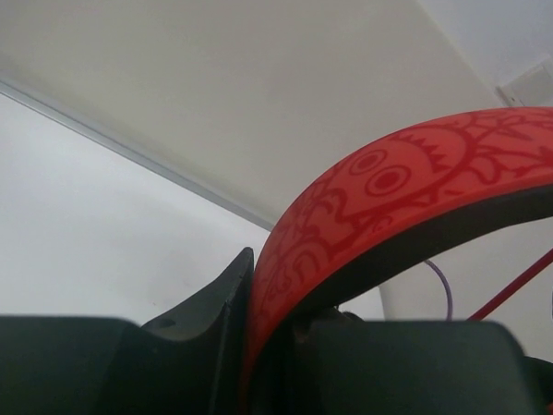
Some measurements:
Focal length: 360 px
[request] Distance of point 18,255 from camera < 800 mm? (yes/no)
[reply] Yes
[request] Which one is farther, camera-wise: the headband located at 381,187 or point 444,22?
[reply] Point 444,22
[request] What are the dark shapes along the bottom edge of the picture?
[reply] Parts of the gripper
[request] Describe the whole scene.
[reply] A red band with a darker red drawn pattern and a dark inner side arches up close to the camera, above the dark gripper parts. Behind it are plain white and pale grey surfaces, with a thin purple curve and a straight red strip at the right.
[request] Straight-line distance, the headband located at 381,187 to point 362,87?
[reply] 597 mm
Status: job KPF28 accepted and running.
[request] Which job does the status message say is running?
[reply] KPF28
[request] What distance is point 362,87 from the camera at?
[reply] 618 mm
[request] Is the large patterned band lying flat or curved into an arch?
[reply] Curved into an arch
